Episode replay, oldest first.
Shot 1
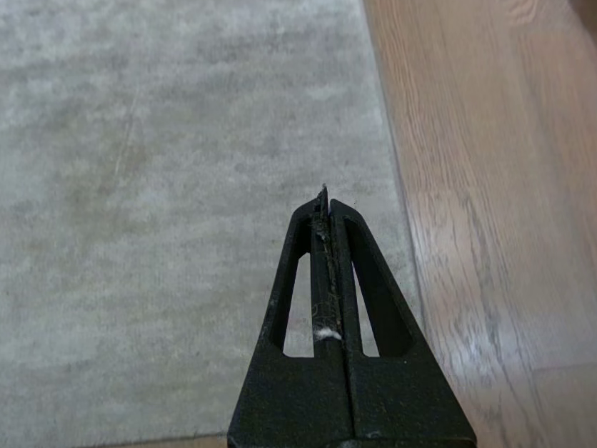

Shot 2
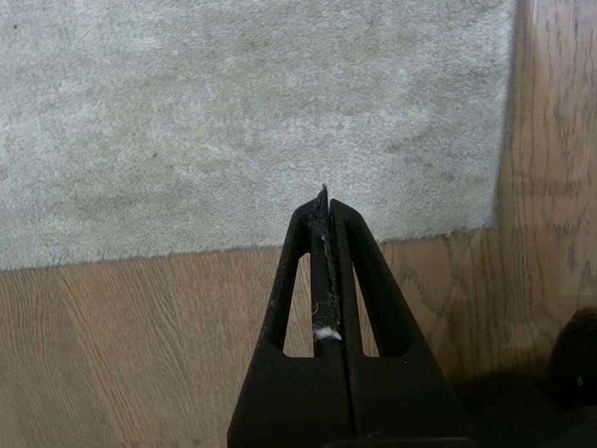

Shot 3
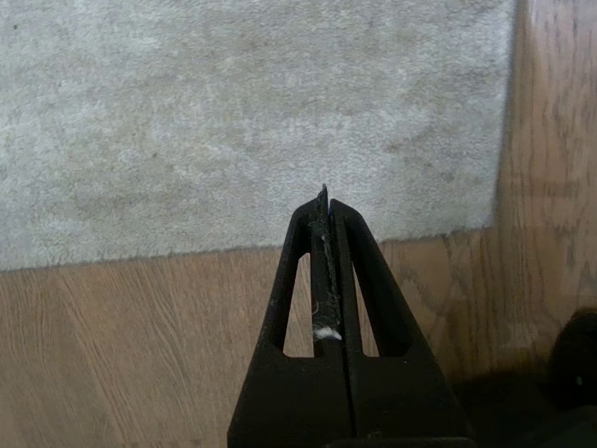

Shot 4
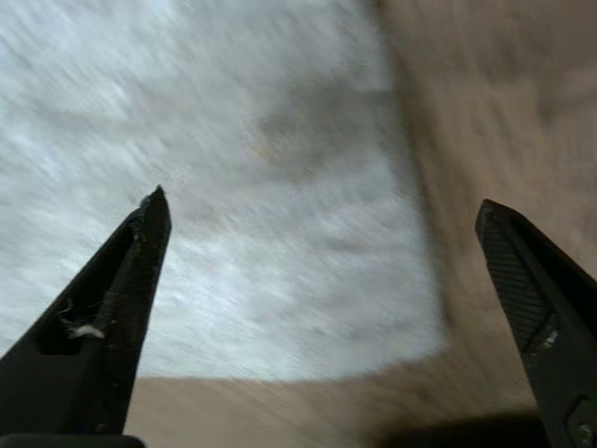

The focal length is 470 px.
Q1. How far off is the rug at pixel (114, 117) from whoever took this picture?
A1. Estimated at 7.3 inches.

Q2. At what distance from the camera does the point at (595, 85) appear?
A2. Looks like 7.2 inches.

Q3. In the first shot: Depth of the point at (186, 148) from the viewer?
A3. About 30.8 inches from the camera.

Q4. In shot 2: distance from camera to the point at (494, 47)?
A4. It's about 16.2 inches away.

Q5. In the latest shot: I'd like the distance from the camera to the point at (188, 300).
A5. 11.5 inches from the camera.

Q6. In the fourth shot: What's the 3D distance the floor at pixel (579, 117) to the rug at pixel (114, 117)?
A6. 7.5 inches or so.

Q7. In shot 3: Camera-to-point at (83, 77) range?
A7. That's 16.7 inches.

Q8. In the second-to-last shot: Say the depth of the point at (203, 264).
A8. 19.9 inches or so.

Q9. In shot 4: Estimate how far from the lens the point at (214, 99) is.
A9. Looks like 7.0 inches.

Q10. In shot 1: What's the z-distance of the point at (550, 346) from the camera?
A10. Looks like 26.7 inches.

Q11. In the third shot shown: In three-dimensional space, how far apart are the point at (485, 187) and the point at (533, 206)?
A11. Roughly 2.6 inches in a straight line.

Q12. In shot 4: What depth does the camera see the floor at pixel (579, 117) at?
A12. 7.7 inches.

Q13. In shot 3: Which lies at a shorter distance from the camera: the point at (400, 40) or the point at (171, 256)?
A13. Looks like the point at (400, 40).

